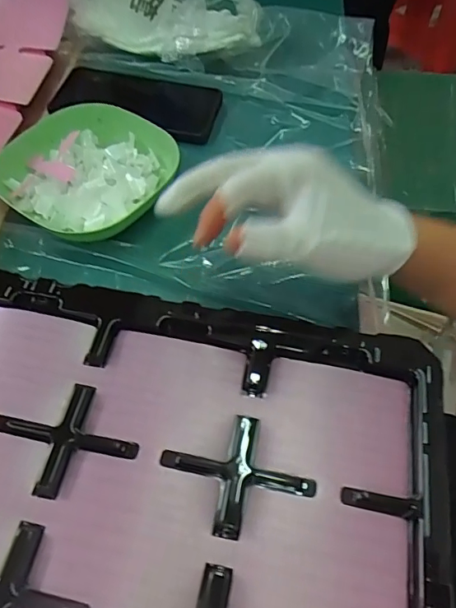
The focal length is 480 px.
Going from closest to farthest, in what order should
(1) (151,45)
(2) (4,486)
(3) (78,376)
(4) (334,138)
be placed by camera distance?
(2) (4,486) < (3) (78,376) < (4) (334,138) < (1) (151,45)

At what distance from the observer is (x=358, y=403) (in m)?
0.296

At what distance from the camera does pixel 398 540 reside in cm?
25.5

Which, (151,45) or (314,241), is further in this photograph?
(151,45)

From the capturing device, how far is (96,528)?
25.8 cm

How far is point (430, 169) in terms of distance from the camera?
1020 mm

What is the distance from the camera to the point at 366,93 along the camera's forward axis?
545 mm

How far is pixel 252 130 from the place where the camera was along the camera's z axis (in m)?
0.487

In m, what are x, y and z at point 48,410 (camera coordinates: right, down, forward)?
(-0.109, 0.065, 0.293)

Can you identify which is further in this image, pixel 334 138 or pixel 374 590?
pixel 334 138

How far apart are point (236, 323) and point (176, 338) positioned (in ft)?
0.136

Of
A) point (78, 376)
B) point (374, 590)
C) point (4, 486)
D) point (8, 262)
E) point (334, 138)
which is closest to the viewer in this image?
point (374, 590)

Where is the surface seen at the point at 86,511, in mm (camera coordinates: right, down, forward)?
(-78, 114, 263)

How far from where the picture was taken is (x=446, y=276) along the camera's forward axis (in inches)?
12.89

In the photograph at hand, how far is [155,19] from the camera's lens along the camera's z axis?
0.527 metres

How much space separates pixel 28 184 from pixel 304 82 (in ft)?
0.954

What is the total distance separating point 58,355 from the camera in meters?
0.312

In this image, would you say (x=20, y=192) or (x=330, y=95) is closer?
(x=20, y=192)

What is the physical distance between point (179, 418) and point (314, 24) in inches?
18.99

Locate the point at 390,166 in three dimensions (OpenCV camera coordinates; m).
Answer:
(0.347, -0.294, 1.009)

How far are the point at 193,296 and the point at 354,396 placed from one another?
141mm

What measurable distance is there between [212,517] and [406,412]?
5.23 inches

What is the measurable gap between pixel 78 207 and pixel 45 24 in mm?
245
